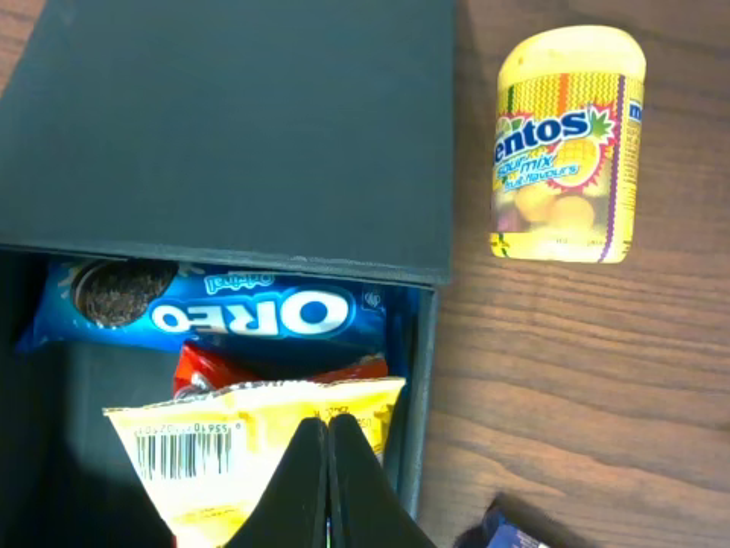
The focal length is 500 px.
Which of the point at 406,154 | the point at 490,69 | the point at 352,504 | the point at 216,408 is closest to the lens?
the point at 352,504

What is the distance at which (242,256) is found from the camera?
0.182 meters

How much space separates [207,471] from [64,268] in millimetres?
117

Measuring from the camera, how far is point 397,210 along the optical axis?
191 mm

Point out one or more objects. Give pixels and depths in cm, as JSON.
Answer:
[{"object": "yellow packet", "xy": [250, 455], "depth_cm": 17.8}]

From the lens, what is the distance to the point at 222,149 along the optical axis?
20.0cm

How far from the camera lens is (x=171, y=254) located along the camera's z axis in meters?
0.182

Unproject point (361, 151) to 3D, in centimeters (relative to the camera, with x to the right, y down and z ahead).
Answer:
(-0.2, -5.0, 20.2)

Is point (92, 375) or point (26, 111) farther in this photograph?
point (92, 375)

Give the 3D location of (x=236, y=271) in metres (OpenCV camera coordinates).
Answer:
(-0.058, -0.001, 0.218)

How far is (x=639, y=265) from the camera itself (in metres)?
0.254

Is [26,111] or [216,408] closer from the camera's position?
[216,408]

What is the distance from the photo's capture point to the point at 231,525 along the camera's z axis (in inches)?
7.09

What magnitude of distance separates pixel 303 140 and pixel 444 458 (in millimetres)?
175

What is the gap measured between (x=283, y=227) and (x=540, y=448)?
0.576ft

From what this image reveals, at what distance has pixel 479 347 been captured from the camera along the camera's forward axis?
258mm

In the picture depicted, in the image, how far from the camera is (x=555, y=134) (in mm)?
201

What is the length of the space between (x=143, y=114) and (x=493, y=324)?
0.194 meters
